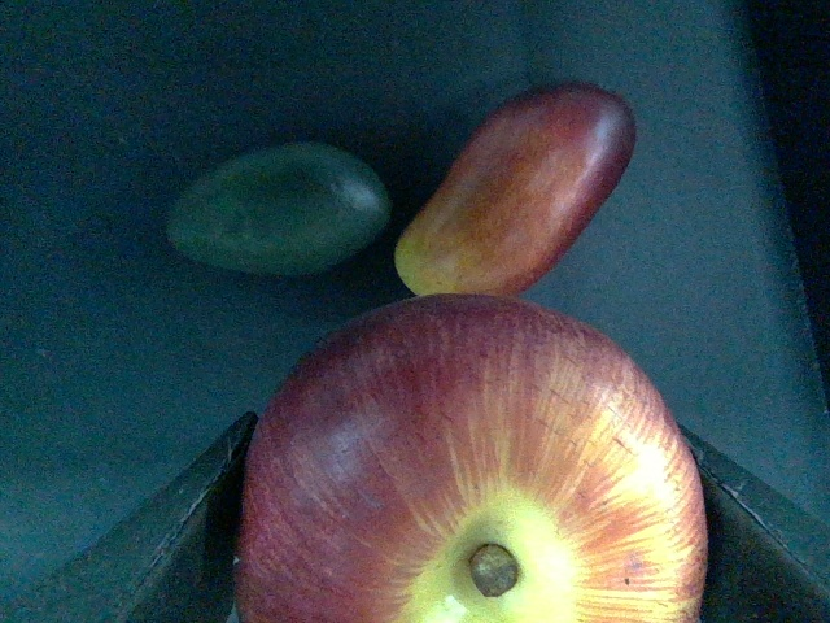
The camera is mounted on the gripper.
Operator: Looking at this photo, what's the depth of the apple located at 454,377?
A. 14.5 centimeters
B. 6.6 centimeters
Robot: B
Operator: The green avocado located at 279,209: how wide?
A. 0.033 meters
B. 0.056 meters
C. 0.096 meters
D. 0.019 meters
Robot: B
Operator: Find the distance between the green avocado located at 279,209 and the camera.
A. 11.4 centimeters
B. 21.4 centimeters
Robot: B
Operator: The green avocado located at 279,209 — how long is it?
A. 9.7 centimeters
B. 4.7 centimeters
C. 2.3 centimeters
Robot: A
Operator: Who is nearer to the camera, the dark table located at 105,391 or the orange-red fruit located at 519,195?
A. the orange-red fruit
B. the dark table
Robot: A
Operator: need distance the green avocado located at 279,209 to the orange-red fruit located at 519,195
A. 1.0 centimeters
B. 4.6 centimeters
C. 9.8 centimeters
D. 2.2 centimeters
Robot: C
